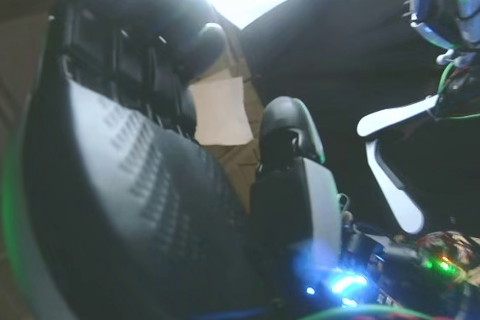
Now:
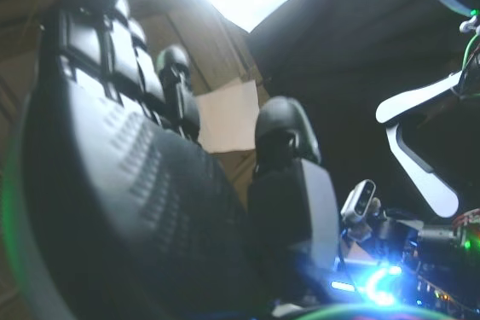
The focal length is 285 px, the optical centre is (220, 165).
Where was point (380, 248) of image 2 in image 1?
[347, 260]
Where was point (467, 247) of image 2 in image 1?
[429, 266]
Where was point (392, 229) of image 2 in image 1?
[360, 243]
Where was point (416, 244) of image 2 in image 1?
[381, 258]
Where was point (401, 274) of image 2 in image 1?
[366, 284]
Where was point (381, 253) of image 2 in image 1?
[348, 264]
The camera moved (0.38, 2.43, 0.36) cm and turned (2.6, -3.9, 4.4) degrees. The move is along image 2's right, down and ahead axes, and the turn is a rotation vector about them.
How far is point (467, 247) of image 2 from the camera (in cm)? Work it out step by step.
Same point in image 1: (429, 266)
Lens distortion: too large to triangulate
Depth: about 28.7 cm
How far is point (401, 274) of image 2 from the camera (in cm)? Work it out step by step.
Same point in image 1: (366, 284)
Lens distortion: too large to triangulate
Depth: about 35.1 cm
